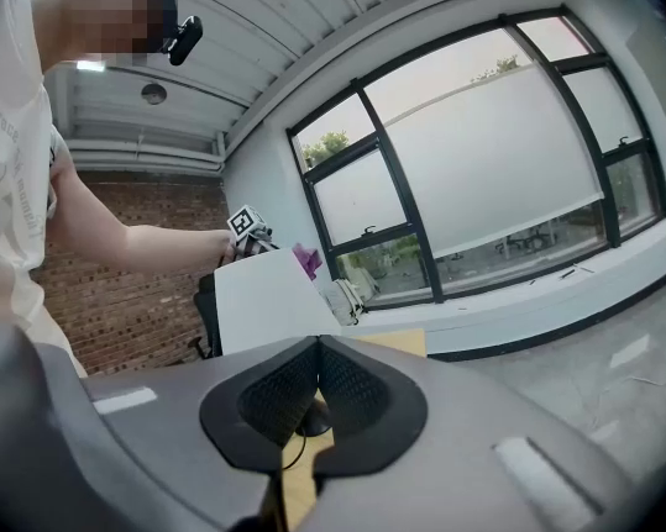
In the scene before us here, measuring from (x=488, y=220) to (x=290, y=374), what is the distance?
1.675 m

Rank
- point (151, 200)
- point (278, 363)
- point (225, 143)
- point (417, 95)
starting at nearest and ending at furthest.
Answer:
point (278, 363), point (417, 95), point (151, 200), point (225, 143)

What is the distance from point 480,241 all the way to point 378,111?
141.0 cm

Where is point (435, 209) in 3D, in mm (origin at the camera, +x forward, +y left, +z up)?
(1360, -827, 436)

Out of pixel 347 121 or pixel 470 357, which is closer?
pixel 470 357

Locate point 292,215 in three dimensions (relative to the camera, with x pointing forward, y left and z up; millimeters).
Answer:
(1689, 384, 476)

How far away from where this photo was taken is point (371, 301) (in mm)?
1869

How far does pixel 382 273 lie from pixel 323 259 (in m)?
0.593

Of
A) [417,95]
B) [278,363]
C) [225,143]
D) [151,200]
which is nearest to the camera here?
[278,363]

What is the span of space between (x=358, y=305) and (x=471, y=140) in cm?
167.1

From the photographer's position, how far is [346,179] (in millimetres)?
1657

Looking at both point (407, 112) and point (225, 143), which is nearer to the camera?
point (407, 112)

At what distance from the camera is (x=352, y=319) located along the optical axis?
5.304ft

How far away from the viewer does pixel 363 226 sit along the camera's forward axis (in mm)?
1689

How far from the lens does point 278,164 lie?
5.393ft

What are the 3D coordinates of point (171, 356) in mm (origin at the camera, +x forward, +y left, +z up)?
(1393, 1547, -937)

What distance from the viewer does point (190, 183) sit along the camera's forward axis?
1.809 m

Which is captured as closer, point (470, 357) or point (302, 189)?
point (470, 357)

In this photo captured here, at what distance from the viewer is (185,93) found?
1001 millimetres

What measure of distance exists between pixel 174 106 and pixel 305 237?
1940 mm

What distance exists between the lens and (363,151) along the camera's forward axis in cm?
148.0

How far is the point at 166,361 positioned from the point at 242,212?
1983 millimetres

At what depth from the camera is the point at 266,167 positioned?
1734mm
